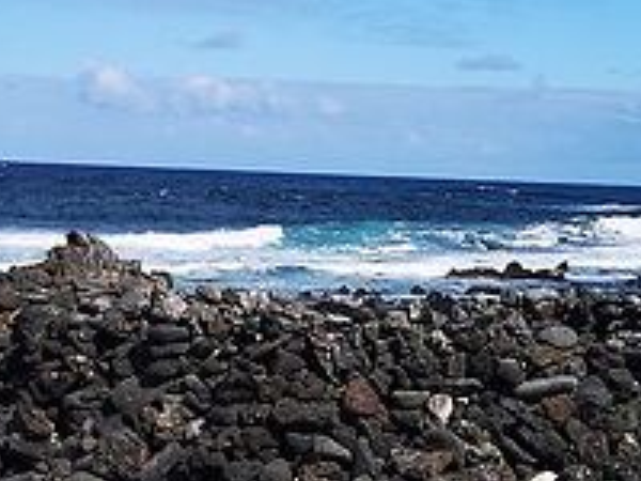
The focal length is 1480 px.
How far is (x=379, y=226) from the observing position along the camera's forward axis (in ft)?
190

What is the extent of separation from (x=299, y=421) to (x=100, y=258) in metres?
4.48

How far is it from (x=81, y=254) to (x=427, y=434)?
5.00 m

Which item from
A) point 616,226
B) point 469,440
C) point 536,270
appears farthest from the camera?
point 616,226

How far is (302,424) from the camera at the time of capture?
34.4 ft

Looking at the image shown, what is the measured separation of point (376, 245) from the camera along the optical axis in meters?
50.7

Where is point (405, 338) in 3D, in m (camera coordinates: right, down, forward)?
(0.65, 0.75, 11.27)

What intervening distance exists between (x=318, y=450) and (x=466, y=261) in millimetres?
35369

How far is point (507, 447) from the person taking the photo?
10500 mm

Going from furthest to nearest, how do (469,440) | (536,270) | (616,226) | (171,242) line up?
(616,226), (171,242), (536,270), (469,440)

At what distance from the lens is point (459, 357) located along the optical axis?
36.5 ft

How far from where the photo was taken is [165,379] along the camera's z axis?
11.3 m

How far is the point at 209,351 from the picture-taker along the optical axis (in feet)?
37.3

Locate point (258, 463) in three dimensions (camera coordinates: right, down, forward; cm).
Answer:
(-42, 153, 1024)

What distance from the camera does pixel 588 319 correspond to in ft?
40.6

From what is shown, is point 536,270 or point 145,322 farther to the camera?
point 536,270

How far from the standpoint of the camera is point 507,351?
11.3 m

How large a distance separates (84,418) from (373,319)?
7.55 ft

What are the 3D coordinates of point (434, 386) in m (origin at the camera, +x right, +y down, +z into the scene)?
(0.85, 1.08, 10.95)

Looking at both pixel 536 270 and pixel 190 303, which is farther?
pixel 536 270

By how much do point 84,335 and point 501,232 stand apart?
48.1 m

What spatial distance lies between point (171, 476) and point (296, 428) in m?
0.93

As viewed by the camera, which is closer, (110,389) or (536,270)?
(110,389)
